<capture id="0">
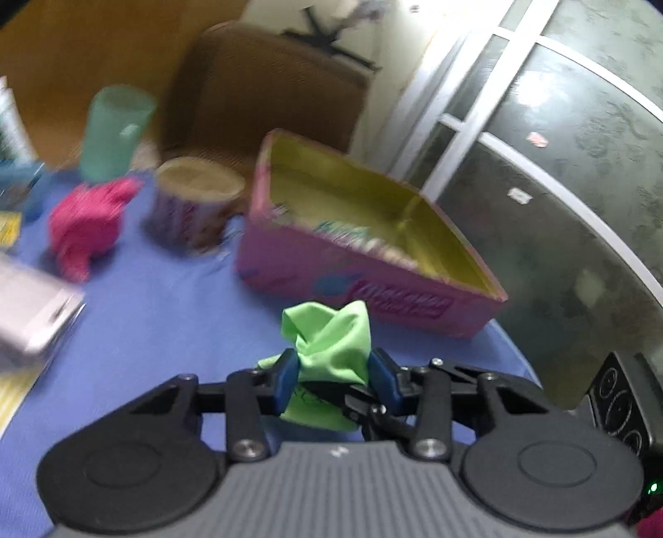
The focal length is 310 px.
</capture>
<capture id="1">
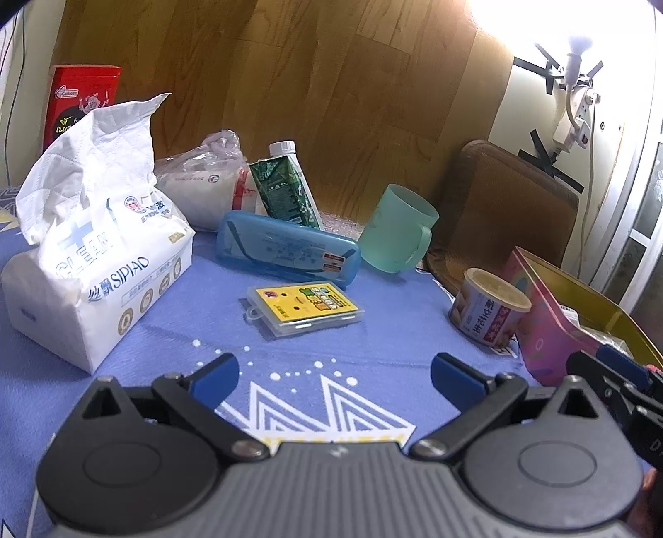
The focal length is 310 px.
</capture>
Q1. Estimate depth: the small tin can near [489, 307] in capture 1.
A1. The distance between the lens and the small tin can near [489, 307] in capture 1 is 286 mm.

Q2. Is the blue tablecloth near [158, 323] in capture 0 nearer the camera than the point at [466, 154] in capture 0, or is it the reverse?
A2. Between the blue tablecloth near [158, 323] in capture 0 and the point at [466, 154] in capture 0, the one closer to the camera is the blue tablecloth near [158, 323] in capture 0.

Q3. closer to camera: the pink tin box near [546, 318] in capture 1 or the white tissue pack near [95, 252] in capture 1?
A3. For the pink tin box near [546, 318] in capture 1 versus the white tissue pack near [95, 252] in capture 1, closer to the camera is the white tissue pack.

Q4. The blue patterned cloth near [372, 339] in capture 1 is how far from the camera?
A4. The camera sees the blue patterned cloth near [372, 339] in capture 1 at a depth of 252 mm.

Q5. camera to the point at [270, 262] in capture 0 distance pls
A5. The distance between the lens and the point at [270, 262] in capture 0 is 235 mm.

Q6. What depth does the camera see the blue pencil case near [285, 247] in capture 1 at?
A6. The estimated depth of the blue pencil case near [285, 247] in capture 1 from the camera is 294 mm.

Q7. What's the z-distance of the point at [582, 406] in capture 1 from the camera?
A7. By my estimate, the point at [582, 406] in capture 1 is 69 mm from the camera.

